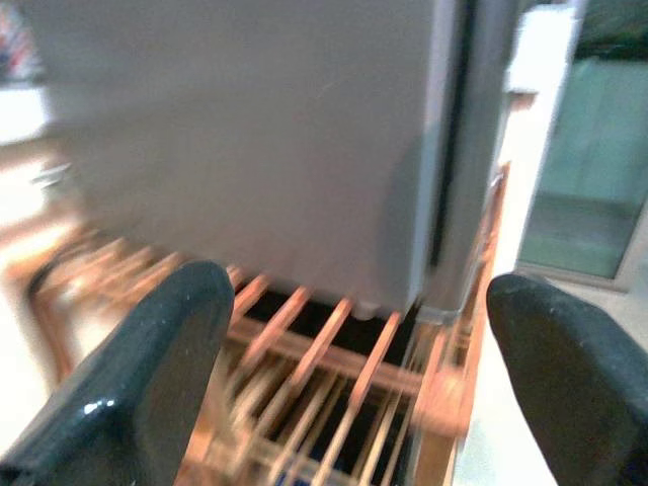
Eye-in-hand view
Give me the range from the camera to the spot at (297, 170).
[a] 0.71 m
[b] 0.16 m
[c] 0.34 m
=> [c] 0.34 m
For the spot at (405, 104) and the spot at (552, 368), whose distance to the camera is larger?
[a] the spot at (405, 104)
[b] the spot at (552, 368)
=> [a] the spot at (405, 104)
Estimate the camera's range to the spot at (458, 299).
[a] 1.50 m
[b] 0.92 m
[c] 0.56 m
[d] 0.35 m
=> [d] 0.35 m
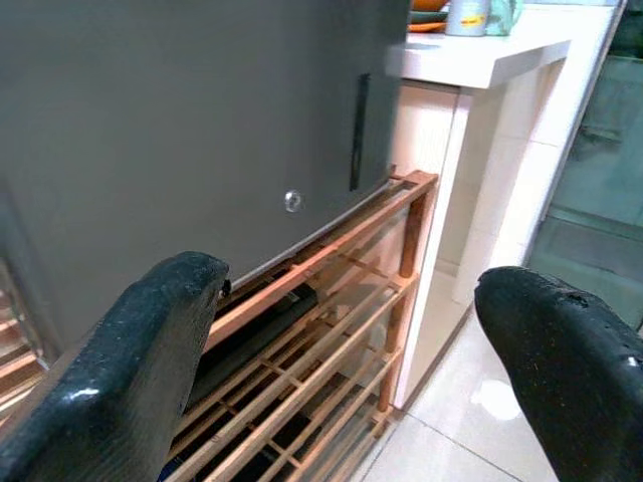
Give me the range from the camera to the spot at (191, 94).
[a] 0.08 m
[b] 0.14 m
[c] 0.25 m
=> [c] 0.25 m
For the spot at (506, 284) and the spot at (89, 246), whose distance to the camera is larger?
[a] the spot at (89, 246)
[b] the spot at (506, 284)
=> [a] the spot at (89, 246)
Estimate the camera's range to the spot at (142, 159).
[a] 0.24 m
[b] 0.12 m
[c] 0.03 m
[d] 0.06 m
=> [a] 0.24 m
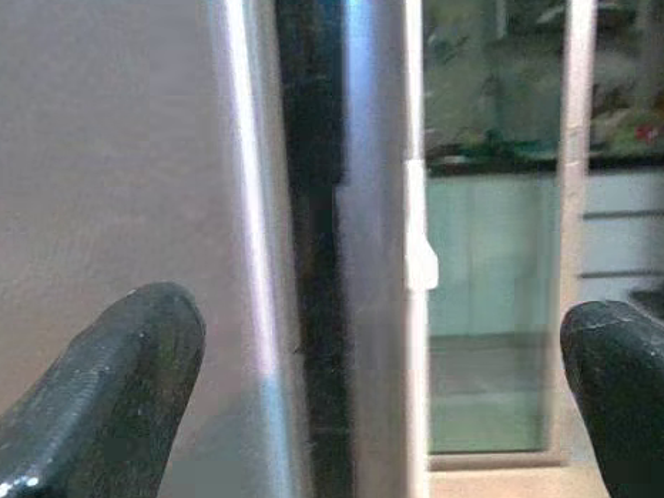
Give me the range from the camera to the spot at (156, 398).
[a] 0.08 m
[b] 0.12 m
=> [a] 0.08 m
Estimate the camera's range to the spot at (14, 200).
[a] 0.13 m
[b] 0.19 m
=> [a] 0.13 m
